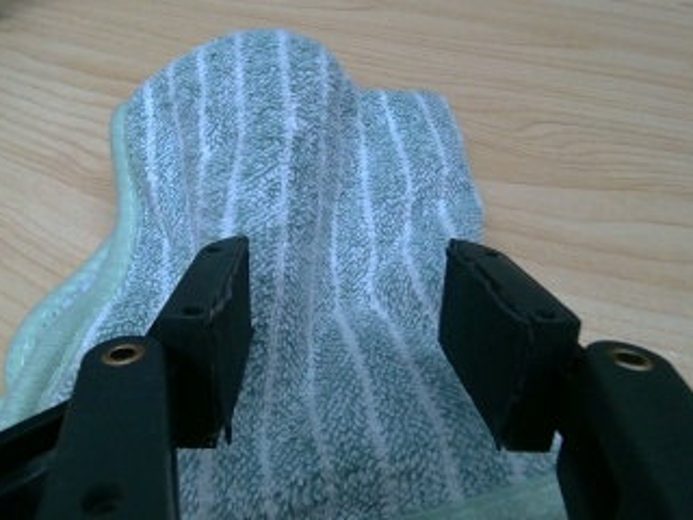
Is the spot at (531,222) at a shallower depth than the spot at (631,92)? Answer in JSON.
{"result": true}

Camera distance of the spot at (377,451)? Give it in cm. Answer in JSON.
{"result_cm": 9.9}

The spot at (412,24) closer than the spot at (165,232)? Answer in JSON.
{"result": false}

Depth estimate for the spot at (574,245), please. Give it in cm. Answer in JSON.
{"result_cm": 16.6}

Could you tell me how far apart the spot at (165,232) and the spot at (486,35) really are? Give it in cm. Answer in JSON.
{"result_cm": 19.9}

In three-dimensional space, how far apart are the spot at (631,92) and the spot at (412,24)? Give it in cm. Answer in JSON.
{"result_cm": 11.1}

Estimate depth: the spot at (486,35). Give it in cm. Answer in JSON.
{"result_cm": 24.8}

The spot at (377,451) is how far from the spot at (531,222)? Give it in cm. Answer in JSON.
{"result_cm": 10.8}

